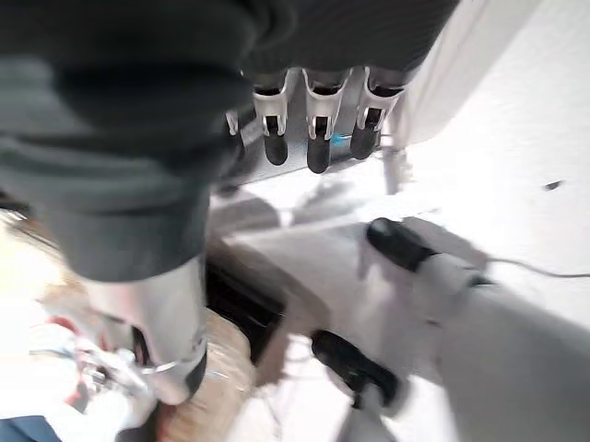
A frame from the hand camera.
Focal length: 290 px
If I'm looking through this camera, how far away is the spot at pixel (270, 120)?

16.6cm

Of the two, the spot at pixel (400, 319) and the spot at pixel (143, 98), which one is farther back?

the spot at pixel (400, 319)

Camera distance of the spot at pixel (331, 208)?

64.5cm

